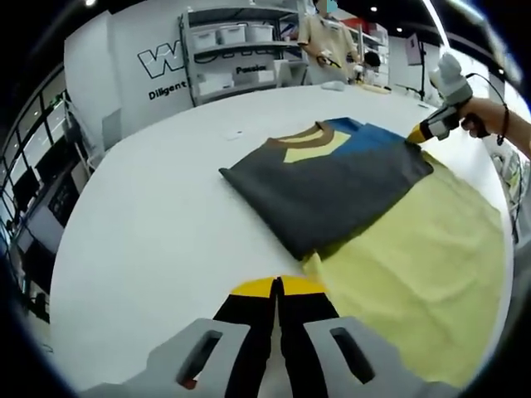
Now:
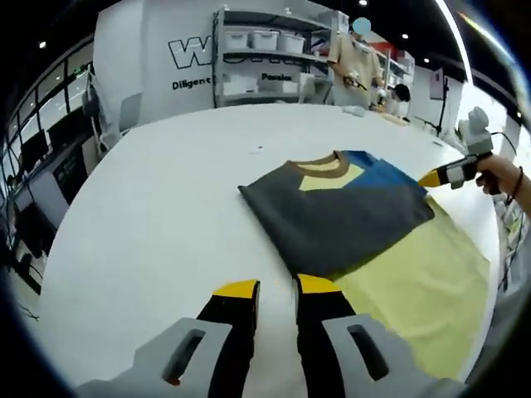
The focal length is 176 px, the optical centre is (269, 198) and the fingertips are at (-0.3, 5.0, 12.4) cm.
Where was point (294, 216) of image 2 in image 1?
[284, 190]
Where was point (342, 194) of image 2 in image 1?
[331, 160]
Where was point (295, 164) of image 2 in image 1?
[277, 140]
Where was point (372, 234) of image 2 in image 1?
[371, 195]
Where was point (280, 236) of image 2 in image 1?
[271, 213]
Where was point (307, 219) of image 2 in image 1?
[298, 190]
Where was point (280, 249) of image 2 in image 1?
[272, 226]
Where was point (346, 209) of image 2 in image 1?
[338, 174]
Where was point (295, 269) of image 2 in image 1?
[290, 243]
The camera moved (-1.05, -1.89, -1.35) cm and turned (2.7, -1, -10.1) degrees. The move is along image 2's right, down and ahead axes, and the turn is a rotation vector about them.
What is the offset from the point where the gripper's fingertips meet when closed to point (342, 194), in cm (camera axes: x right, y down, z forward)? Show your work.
Match in image 1: (331, 160)
Lens distortion: too large to triangulate
Depth ≈ 24.6 cm
Right of the camera ≈ 10.8 cm
Down from the camera ≈ -0.7 cm
From the fingertips = (right, down, depth) - fingertips = (10.8, -0.7, 24.6) - (-0.3, 5.0, 12.4) = (11.1, -5.7, 12.2) cm
Between the fingers? no
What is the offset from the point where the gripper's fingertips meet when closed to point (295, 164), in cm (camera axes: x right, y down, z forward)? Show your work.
Match in image 1: (277, 140)
Lens distortion: too large to triangulate
Depth ≈ 30.1 cm
Right of the camera ≈ 4.6 cm
Down from the camera ≈ -6.0 cm
From the fingertips = (right, down, depth) - fingertips = (4.6, -6.0, 30.1) - (-0.3, 5.0, 12.4) = (4.9, -11.0, 17.7) cm
Between the fingers? no
